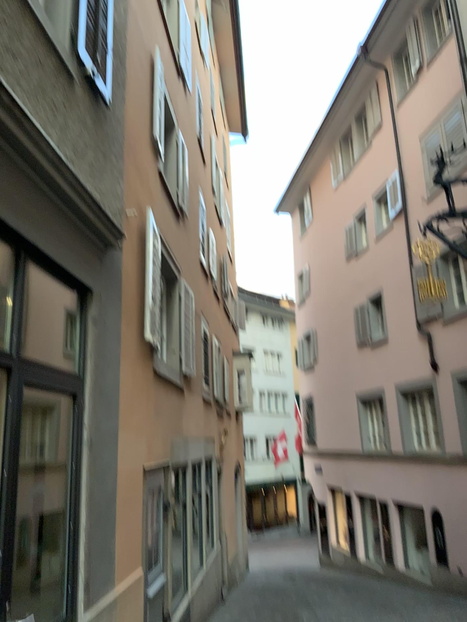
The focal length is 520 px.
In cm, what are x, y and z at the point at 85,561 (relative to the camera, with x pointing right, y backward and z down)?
(-101, -353, 171)

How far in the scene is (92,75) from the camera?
4.10 metres

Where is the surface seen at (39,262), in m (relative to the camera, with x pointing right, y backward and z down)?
(-1.16, -3.09, -0.28)

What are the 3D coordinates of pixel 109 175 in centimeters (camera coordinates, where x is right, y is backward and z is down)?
(-107, -445, -115)

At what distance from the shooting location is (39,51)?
10.4 ft

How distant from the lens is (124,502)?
432 cm

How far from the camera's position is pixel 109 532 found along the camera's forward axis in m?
3.99

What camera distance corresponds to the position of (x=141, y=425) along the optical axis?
4.87 metres

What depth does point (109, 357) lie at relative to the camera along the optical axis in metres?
4.15

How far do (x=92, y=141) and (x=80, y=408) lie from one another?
2.06 metres

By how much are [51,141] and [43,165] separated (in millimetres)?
277

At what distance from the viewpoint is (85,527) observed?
11.7 feet

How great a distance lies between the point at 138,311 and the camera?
494 centimetres

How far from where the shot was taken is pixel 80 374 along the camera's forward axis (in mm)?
3650
